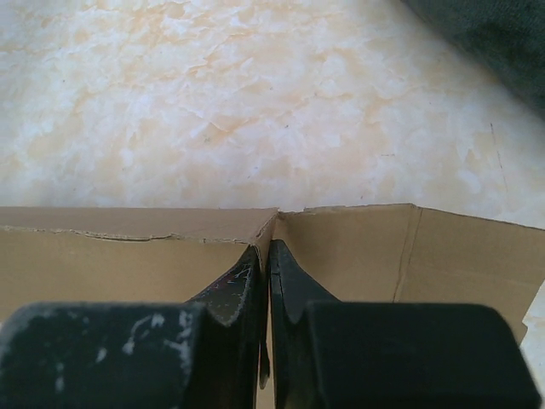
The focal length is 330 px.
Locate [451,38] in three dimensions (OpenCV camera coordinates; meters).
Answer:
(0.155, -0.145, 0.285)

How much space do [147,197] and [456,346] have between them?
0.356 metres

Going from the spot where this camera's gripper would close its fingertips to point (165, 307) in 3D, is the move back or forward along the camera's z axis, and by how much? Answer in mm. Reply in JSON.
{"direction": "back", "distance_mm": 115}

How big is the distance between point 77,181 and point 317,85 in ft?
0.945

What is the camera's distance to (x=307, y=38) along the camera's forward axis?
14.72 inches

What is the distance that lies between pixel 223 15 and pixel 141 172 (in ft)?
0.720

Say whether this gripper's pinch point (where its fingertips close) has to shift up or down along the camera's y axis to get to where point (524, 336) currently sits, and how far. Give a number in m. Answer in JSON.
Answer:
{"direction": "down", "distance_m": 0.078}

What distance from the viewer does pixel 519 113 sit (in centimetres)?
30.3

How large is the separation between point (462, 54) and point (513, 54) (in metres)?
0.116

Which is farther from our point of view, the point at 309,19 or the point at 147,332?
the point at 309,19

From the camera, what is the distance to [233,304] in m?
0.079

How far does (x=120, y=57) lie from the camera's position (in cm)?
42.2

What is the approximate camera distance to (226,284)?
0.094 m

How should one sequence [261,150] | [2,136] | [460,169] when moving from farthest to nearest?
[2,136]
[261,150]
[460,169]

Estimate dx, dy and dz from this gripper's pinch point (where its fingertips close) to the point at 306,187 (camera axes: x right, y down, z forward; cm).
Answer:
(3.7, -4.0, 17.4)

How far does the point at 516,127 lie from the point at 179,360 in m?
0.366

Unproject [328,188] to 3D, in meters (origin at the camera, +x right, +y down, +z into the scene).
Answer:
(0.053, -0.018, 0.318)

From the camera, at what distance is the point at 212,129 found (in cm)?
36.3

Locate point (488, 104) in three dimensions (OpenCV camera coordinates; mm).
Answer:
(204, -97, 312)

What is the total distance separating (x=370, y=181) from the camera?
312mm

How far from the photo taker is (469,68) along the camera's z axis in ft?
1.069

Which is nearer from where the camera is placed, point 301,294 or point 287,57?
point 301,294

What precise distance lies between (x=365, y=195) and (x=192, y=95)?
0.739 feet

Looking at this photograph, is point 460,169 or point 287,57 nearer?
point 460,169

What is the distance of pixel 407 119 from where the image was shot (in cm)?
32.3

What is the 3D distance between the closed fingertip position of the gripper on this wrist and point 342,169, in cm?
19.4

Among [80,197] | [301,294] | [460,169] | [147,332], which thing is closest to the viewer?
[147,332]
